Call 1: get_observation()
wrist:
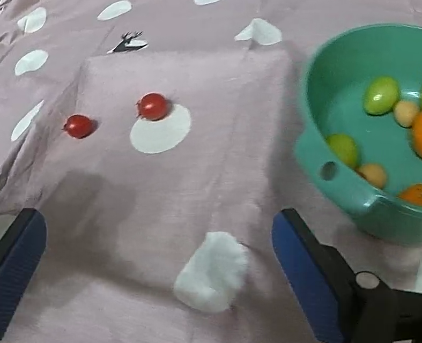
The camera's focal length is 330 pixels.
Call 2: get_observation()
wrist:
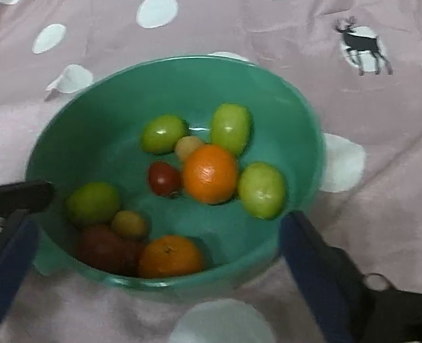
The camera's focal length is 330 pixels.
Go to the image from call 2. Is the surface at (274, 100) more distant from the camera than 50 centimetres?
No
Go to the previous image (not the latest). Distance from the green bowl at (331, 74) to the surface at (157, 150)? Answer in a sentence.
The estimated distance from the green bowl at (331, 74) to the surface at (157, 150) is 18.7 centimetres.
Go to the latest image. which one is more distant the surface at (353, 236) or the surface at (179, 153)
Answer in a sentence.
Ranking the surface at (353, 236) and the surface at (179, 153) by depth, the farther comes out as the surface at (179, 153).
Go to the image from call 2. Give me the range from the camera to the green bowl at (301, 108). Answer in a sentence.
From the lens, the green bowl at (301, 108) is about 22.3 centimetres away.
